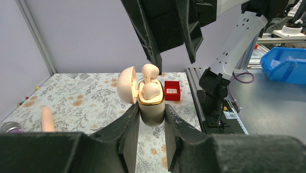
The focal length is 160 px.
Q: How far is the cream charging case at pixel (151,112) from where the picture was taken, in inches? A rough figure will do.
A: approximately 5 in
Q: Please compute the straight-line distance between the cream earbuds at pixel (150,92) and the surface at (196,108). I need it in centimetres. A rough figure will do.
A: approximately 52 cm
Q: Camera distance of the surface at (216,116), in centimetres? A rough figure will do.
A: approximately 54 cm
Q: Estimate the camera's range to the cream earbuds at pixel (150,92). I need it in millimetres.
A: approximately 125 mm
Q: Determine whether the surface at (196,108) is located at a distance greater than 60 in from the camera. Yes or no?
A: no
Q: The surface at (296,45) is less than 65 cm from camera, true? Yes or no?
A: no
